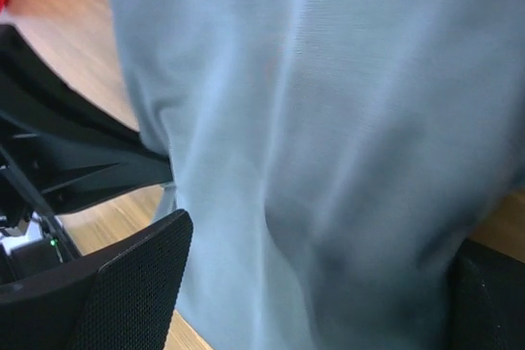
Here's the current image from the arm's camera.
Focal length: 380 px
How distant is the grey cloth @ (344,92) from the gripper fingertips (centimeters)? approximately 5 centimeters
